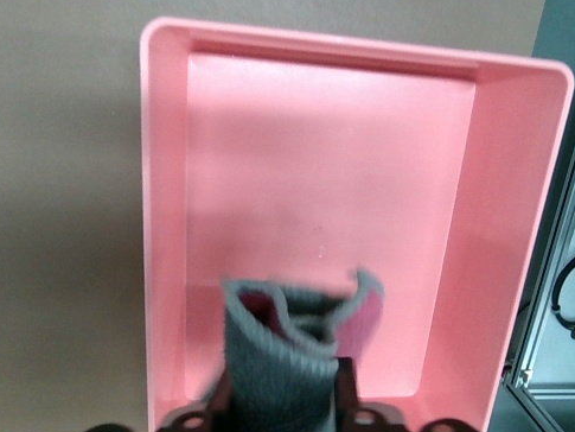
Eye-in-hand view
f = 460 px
1. Is the open pink bin seen at (460, 223) to your left, gripper-wise?
No
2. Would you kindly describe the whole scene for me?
A dark gripper at the bottom of the view holds a fuzzy grey cloth with a pink side over an open pink plastic bin. The bin is otherwise empty and sits on a plain greyish surface. On the right, part of a metal frame and a black curved object can be seen.
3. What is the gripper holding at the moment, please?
A grey and pink cloth
4. In the gripper's own coordinates, how far up or down is the open pink bin seen at (460, 223) from its approach axis in metres? Reply in plain English.
The vertical component of the open pink bin seen at (460, 223)'s offset from the gripper axis, in the wrist image, is 0.026m up.
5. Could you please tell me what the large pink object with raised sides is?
An open plastic bin
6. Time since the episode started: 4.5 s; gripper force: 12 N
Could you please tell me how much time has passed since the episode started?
4.5 s
